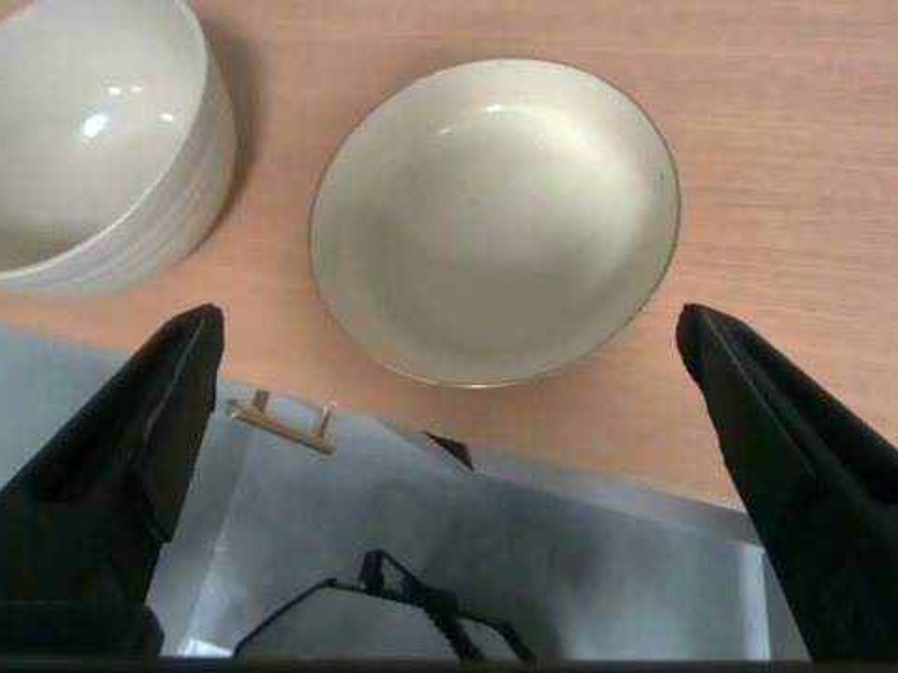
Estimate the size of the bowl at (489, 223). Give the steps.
True size: about 15.8 cm
Edges: (311, 223), (678, 223)
Apparent size = 678 - 311 = 367 px
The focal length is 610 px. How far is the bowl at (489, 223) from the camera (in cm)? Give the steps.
Distance from the camera = focal length * true size / apparent size = 610 * 15.8 / 367 = 26.3 cm
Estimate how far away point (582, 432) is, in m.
0.24
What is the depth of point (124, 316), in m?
0.31
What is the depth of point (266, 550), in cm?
108.3
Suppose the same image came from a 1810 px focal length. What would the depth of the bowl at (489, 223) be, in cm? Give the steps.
Distance from the camera = focal length * true size / apparent size = 1810 * 15.8 / 367 = 77.9 cm
